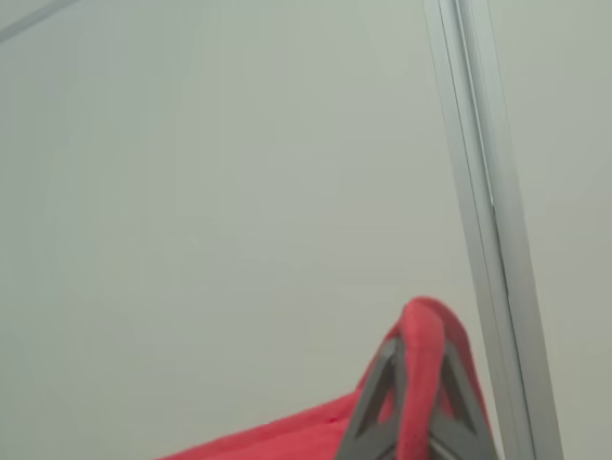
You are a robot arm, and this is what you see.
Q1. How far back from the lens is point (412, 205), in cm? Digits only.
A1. 61.6

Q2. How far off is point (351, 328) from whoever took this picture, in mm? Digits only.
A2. 655

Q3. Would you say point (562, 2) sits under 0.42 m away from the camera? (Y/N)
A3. N

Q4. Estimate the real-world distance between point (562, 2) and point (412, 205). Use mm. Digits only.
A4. 259

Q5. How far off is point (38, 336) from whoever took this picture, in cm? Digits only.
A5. 93.5

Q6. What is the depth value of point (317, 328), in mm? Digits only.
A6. 679

